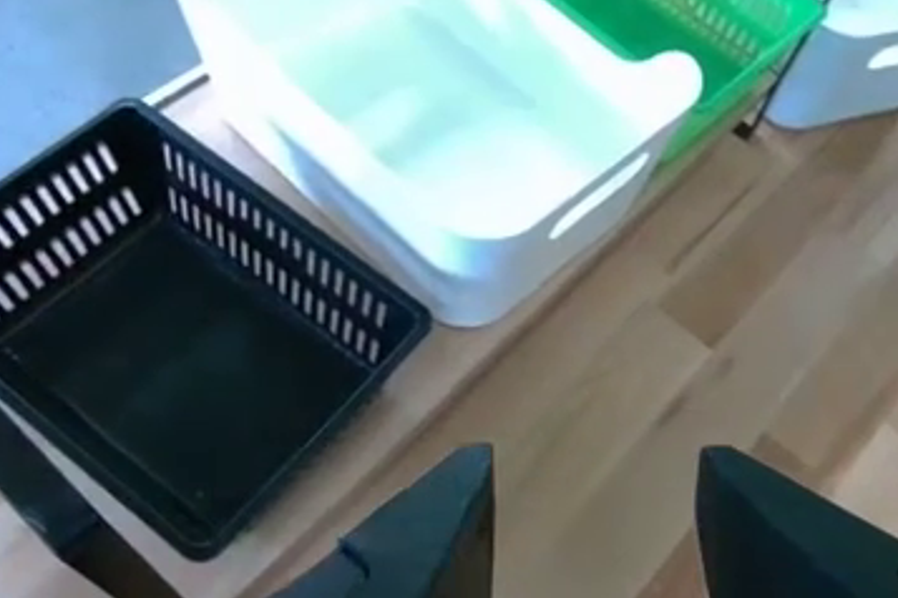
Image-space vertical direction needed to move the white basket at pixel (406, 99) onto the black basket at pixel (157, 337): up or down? Down
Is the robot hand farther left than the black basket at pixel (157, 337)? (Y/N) N
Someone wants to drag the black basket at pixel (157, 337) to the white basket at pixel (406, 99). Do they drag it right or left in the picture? Right
